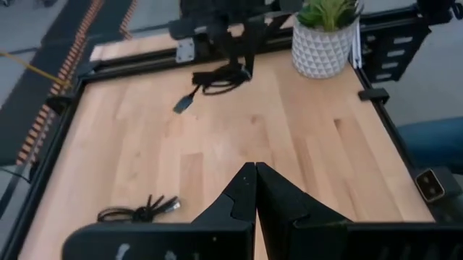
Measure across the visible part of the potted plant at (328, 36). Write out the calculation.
True size ~ 13.0 cm
Edge pixels: (293, 27), (351, 43)
Apparent size = sqrt((351 - 293)**2 + (43 - 27)**2) = 60 px
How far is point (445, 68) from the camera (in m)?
1.663
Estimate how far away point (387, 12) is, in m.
0.656
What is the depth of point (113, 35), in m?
2.441
